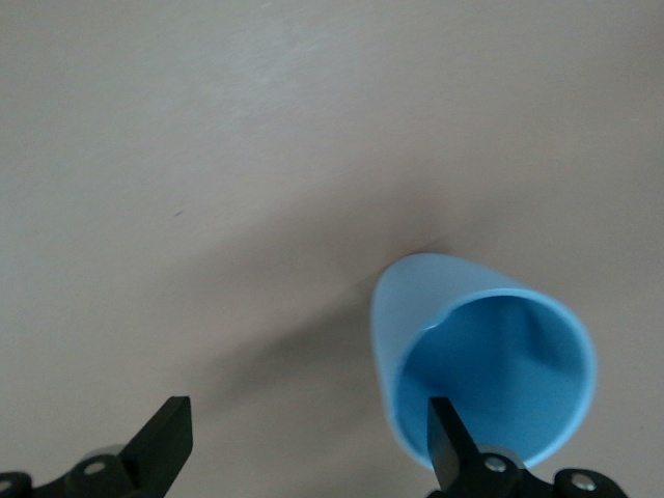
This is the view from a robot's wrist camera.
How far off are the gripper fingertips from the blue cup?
roughly 10.7 cm
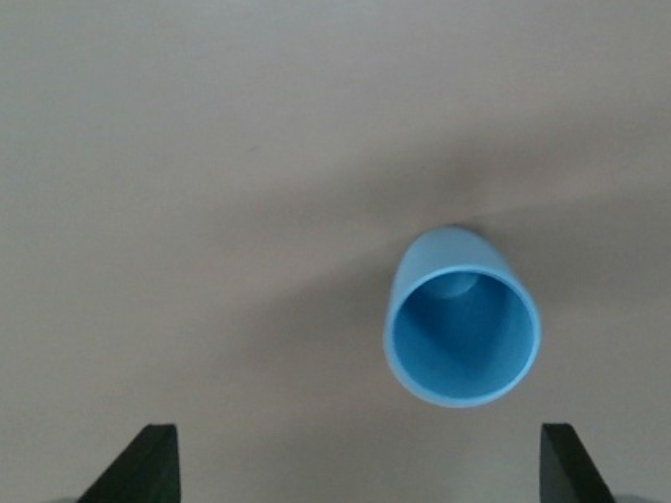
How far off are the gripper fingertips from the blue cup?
roughly 23.7 cm
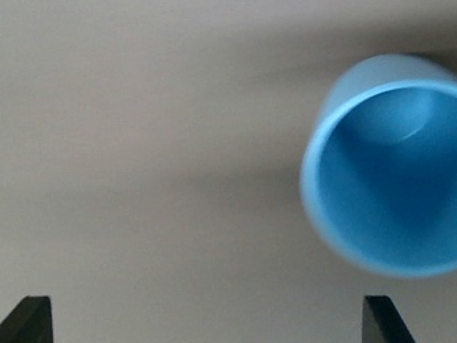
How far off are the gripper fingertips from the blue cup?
roughly 14.6 cm
